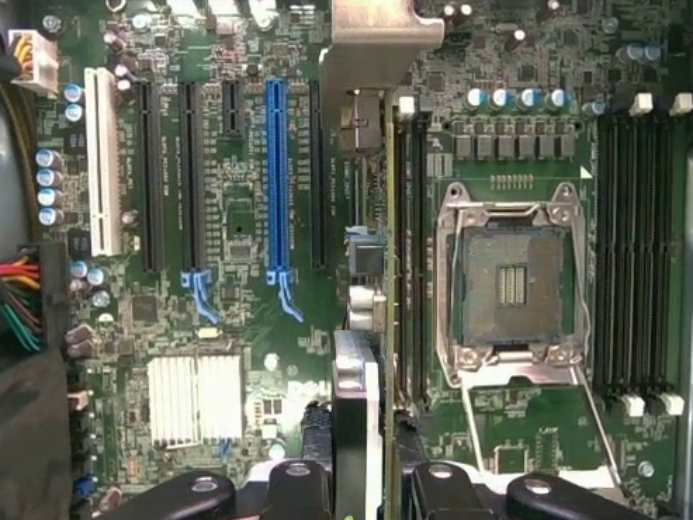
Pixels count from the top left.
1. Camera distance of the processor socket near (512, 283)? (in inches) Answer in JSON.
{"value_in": 11.0}
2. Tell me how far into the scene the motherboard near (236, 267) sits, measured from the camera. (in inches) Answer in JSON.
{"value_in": 10.6}
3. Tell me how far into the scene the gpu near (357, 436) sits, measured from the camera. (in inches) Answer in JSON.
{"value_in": 5.1}
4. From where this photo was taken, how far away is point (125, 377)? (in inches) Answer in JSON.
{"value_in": 10.6}
